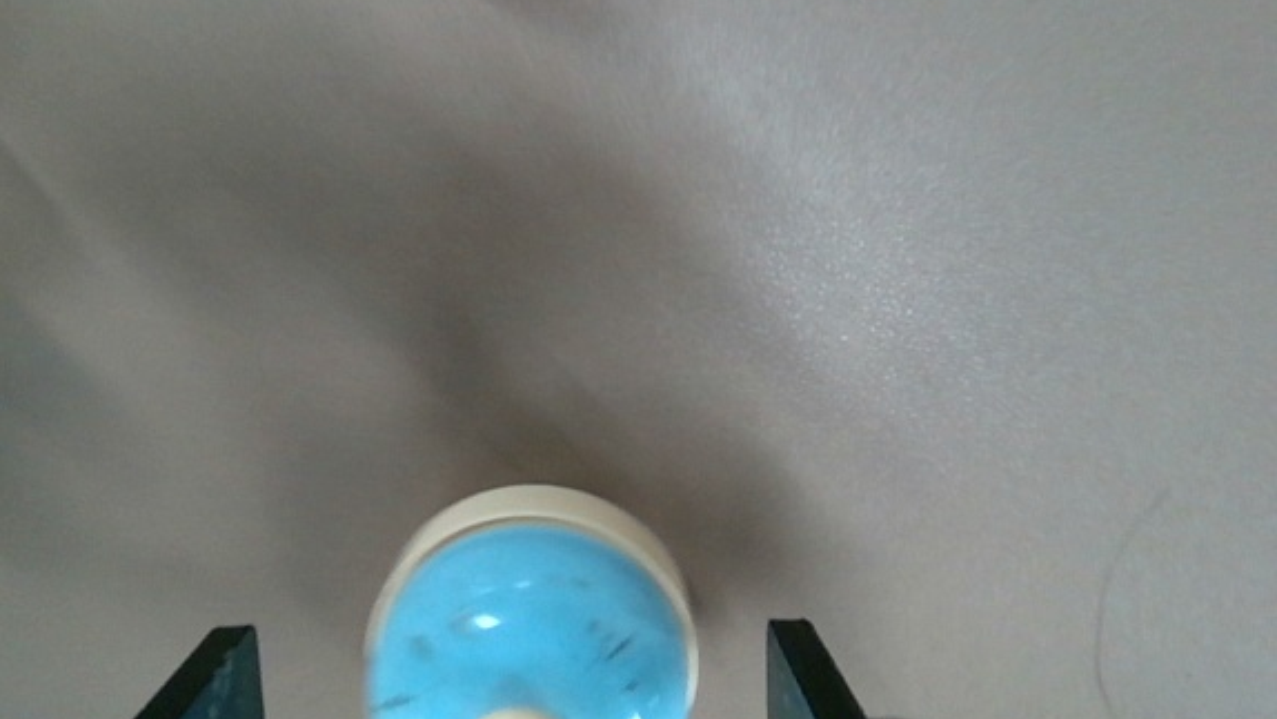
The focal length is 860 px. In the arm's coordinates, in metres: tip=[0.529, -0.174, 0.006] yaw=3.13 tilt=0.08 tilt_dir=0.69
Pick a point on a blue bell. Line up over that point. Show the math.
Blue bell: pixel (530, 680)
Where the gripper would land: (513, 637)
Offset right in the picture ~ 0.007 m
Offset up in the picture ~ 0.010 m (measured in the arm's xy plane; from this camera angle, the point appears below the landing spot)
Picture right, in the arm's axes = (cos(yaw), sin(yaw)) = (cos(3.13), sin(3.13)) = (-1.000, 0.012)
Picture up, in the arm's axes = (-sin(yaw), cos(yaw)) = (-0.012, -1.000)
Move = offset right * picture right + offset up * picture up = 0.007 * (-1.000, 0.012) + 0.010 * (-0.012, -1.000) = (-0.007, -0.010) m
Goal = tip + move = (0.529, -0.174) + (-0.007, -0.010) = (0.522, -0.184) m
Distance to move = sqrt((-0.007)**2 + (-0.010)**2) = 0.012 m
Already lined up (within 0.02 m)? 0.012 < 0.02, so yes
